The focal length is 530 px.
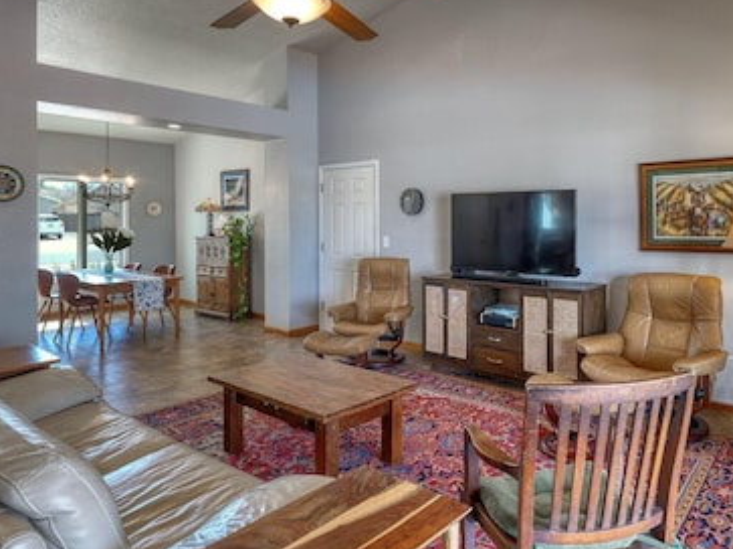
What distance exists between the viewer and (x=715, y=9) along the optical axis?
11.3 ft

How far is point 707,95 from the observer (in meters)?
3.55

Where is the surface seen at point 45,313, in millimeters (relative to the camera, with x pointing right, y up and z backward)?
(-3959, -439, -7131)

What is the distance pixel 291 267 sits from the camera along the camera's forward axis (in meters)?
6.39

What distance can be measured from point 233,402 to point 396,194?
10.1ft

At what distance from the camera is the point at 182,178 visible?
30.8ft

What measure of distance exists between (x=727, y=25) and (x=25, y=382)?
491 centimetres

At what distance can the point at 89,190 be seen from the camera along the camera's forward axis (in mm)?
8603

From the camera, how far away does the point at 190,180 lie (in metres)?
9.19

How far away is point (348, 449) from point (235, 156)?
585cm

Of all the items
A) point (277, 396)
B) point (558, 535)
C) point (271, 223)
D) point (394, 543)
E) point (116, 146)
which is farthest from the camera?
point (116, 146)

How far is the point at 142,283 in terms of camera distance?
6303 millimetres

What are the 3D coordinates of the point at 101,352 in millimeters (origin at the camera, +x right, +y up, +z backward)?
(-2713, -767, -5929)

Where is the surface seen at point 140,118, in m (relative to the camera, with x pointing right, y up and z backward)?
(-2.03, 1.45, -4.92)

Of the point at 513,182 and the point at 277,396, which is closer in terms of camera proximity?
the point at 277,396

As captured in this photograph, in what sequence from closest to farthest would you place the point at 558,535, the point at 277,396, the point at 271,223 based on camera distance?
the point at 558,535
the point at 277,396
the point at 271,223

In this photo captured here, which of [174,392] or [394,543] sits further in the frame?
[174,392]

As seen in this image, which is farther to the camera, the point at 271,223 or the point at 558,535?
the point at 271,223

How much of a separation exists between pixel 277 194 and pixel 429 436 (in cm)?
387

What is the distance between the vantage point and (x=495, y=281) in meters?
4.63

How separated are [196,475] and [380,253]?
156 inches

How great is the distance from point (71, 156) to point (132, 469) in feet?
25.2

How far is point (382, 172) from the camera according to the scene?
577 cm
